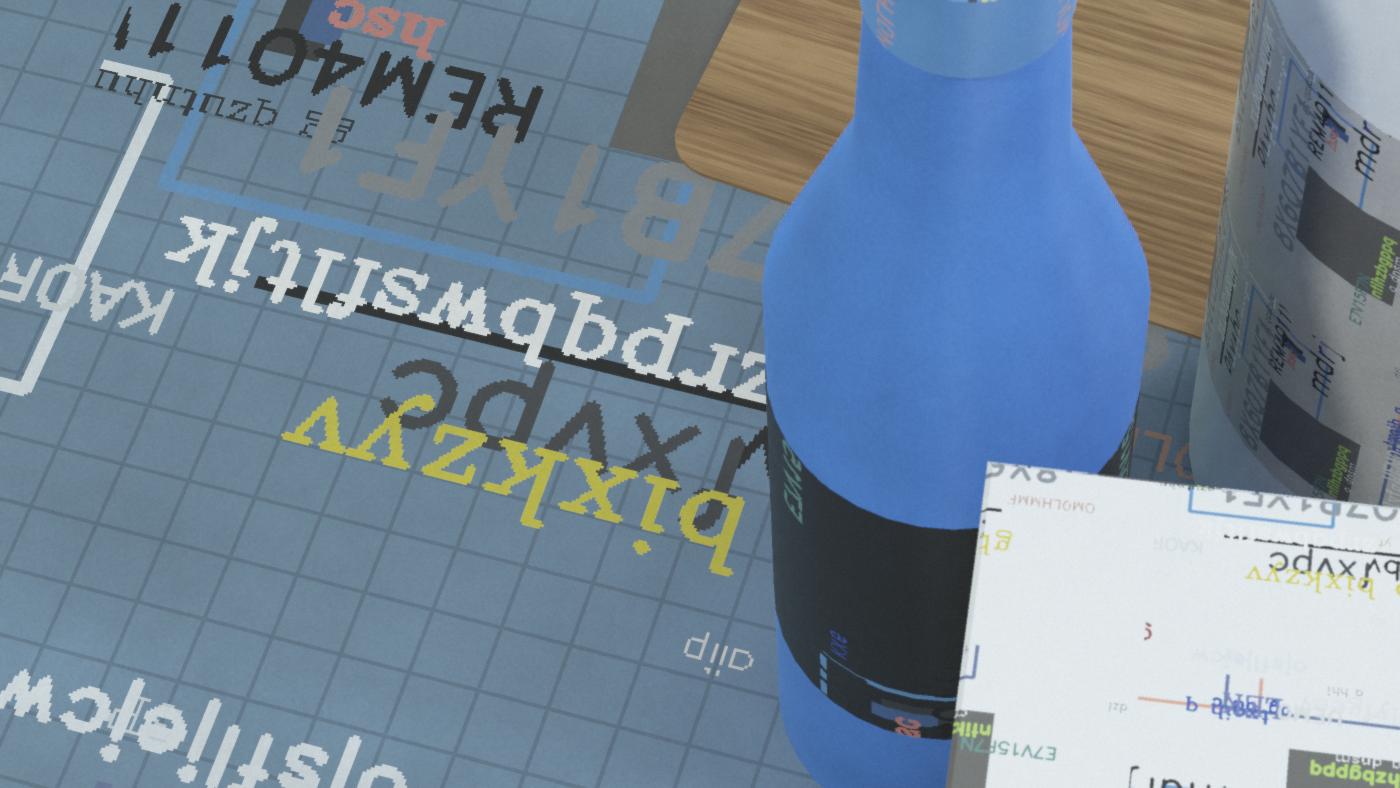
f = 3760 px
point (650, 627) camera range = 709 millimetres
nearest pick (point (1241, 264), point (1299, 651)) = point (1299, 651)
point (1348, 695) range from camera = 511 millimetres
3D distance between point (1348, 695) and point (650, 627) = 221 millimetres
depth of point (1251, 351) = 654 millimetres
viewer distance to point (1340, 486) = 659 millimetres
